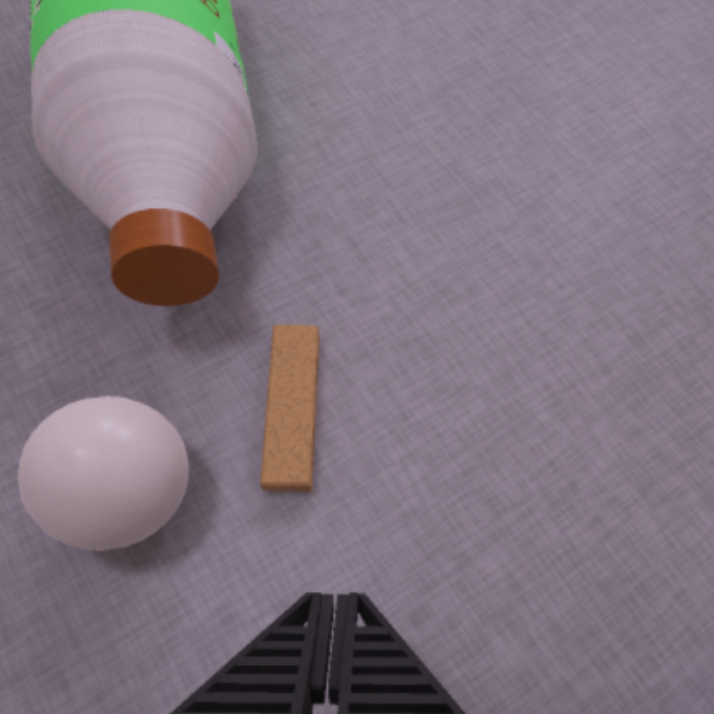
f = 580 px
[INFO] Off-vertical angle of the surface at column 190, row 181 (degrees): 35
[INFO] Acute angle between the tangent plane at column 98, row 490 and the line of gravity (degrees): 56
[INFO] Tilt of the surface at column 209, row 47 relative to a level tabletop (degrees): 49
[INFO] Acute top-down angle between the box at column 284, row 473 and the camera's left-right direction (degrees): 89
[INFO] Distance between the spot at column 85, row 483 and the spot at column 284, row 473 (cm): 5.5
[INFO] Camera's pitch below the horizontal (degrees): 63
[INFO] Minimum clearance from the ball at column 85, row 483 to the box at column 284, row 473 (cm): 2.1
